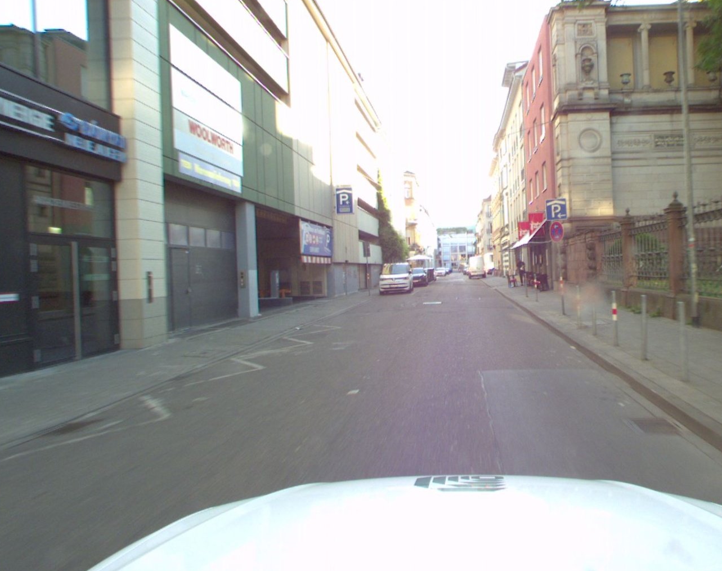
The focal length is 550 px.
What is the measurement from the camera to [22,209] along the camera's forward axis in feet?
33.5

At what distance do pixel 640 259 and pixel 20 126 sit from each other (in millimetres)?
13734

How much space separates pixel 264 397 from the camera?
7.08 m

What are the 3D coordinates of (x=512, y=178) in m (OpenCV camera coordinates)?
(12.79, -8.83, 43.74)

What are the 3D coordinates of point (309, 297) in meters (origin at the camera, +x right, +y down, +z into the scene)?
(-2.50, 0.61, 29.61)

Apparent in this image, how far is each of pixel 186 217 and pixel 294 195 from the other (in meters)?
8.55

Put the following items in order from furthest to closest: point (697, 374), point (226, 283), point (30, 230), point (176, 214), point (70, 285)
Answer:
point (226, 283)
point (176, 214)
point (70, 285)
point (30, 230)
point (697, 374)

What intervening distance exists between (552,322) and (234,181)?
1100cm

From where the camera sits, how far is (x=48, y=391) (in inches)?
344

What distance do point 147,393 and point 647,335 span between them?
8.18m

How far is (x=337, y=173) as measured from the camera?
32.8 meters

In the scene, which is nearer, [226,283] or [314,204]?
[226,283]

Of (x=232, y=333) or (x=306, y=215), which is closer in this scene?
(x=232, y=333)

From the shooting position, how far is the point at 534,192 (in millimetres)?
30877

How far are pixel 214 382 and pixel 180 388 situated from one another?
1.49ft

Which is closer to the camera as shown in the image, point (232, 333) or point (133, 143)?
point (133, 143)

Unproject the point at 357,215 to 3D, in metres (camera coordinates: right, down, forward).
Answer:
(0.03, -4.85, 38.51)

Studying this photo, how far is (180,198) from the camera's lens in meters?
16.1

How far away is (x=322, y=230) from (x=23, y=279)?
1964cm

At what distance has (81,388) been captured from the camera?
8887 mm

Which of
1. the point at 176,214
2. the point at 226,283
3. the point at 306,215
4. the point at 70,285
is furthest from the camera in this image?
the point at 306,215

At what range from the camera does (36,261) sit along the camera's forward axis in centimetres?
1052

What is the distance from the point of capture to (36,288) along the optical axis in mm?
10579
